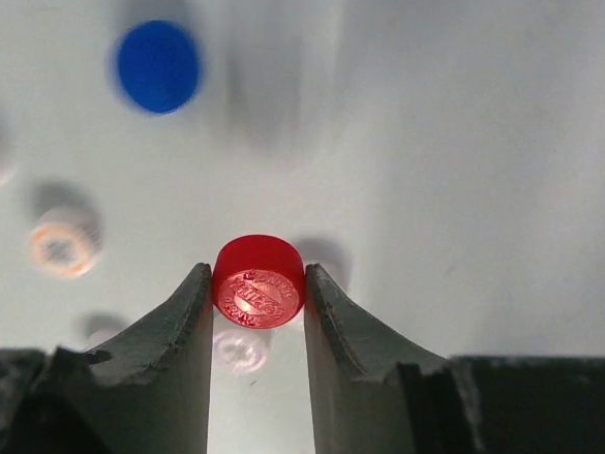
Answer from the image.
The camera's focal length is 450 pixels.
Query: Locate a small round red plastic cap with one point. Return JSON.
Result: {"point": [259, 280]}
